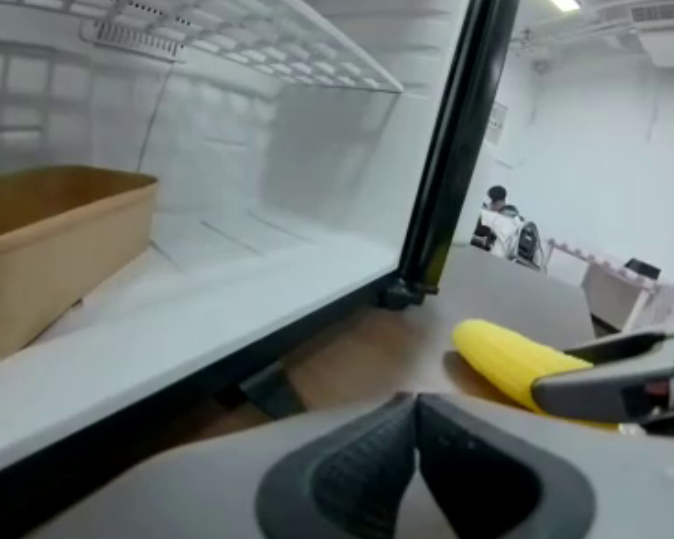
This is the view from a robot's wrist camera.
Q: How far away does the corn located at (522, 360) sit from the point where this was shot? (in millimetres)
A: around 172mm
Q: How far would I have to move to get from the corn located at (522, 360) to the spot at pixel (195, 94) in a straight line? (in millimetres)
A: around 386mm
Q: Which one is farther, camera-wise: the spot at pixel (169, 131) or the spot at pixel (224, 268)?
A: the spot at pixel (169, 131)
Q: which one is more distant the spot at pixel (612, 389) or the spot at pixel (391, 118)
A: the spot at pixel (391, 118)
